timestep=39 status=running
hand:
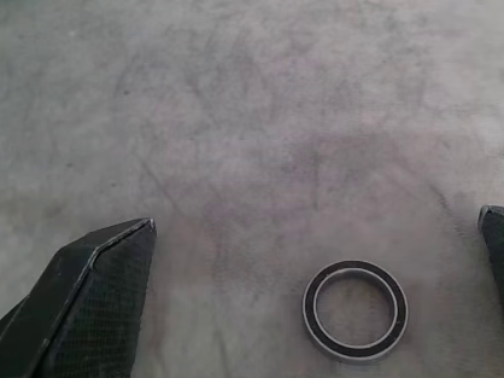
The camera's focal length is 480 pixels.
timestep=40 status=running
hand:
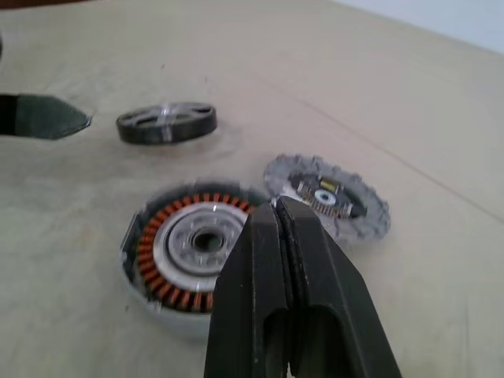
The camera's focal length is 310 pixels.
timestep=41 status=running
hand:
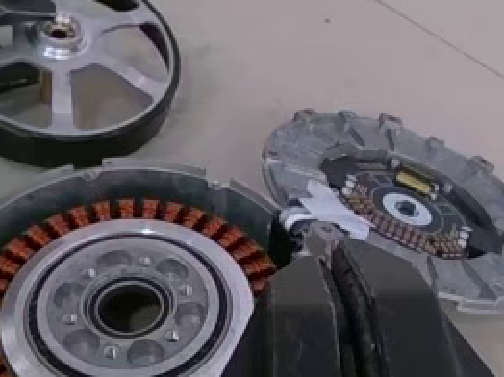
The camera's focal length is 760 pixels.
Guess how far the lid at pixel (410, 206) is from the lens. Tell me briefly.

I'd say 21.9 cm.

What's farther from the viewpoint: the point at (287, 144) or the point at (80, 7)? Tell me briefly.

The point at (80, 7), it's more distant.

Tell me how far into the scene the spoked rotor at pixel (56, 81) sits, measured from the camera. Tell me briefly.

I'd estimate 24.8 cm.

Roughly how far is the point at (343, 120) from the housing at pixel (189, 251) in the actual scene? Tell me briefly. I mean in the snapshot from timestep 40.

I get 21.0 cm.

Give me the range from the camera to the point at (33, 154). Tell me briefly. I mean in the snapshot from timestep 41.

23.7 cm, roughly.

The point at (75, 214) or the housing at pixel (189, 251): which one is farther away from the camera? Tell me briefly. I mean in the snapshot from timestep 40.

It would be the point at (75, 214).

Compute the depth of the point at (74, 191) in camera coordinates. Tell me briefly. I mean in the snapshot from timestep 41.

Around 20.3 cm.

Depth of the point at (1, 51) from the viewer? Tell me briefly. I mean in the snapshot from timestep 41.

Approximately 24.9 cm.

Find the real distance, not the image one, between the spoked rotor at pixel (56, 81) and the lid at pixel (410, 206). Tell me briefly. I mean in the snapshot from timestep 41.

Approximately 12.0 cm.

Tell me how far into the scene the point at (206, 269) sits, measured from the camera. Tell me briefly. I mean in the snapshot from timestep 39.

Roughly 10.3 cm from the viewpoint.

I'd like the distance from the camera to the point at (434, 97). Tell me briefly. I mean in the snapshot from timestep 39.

About 12.4 cm from the camera.

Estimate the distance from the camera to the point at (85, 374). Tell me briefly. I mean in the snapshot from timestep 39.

I'd say 6.7 cm.

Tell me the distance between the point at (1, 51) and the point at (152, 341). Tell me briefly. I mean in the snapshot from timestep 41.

Around 12.5 cm.

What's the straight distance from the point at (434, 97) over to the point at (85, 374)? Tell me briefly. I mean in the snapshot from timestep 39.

I'd say 10.5 cm.

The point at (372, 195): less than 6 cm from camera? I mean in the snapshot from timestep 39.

No.

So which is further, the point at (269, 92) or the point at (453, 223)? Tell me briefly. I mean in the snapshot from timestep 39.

The point at (269, 92) sits farther back.

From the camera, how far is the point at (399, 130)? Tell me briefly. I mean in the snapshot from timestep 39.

I'd estimate 11.9 cm.

